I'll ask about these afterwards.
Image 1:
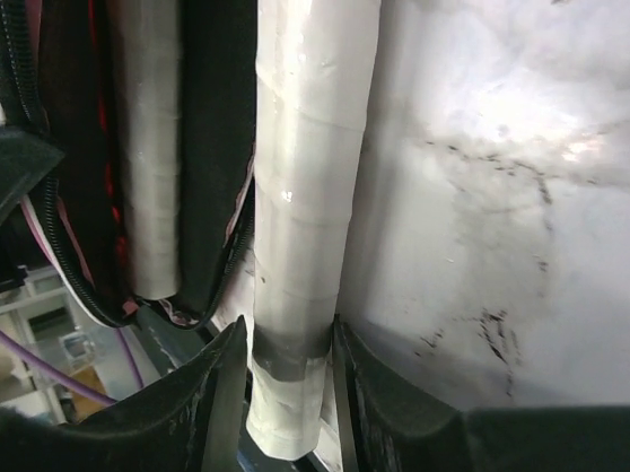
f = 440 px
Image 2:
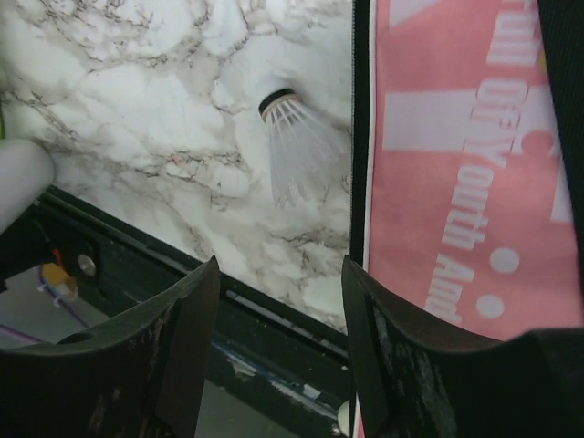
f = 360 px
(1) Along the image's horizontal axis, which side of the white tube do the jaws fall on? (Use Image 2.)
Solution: right
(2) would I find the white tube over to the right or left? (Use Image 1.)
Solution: left
